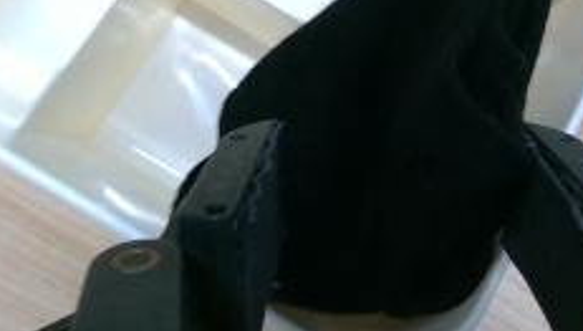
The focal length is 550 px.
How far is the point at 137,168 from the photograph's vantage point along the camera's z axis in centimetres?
19.0

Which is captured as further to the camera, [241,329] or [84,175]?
[84,175]

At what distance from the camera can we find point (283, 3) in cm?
19.7

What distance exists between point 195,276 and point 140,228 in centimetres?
4.9

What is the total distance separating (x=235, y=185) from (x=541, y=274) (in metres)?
0.05

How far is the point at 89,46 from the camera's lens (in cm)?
15.1

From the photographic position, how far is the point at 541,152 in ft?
0.28

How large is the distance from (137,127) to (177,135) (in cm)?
1.4

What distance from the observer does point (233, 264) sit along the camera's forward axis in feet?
0.24

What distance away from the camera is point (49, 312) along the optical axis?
0.632ft

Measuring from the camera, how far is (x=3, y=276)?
0.19m

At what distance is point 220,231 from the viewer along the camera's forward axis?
71 millimetres

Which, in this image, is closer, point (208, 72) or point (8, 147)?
point (8, 147)

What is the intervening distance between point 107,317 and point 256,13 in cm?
12.1

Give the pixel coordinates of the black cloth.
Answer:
(407, 117)

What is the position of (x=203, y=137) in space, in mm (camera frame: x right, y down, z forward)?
(-30, -10, 193)

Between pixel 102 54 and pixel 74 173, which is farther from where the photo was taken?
pixel 102 54

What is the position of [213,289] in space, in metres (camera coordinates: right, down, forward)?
(-0.010, 0.016, 0.074)
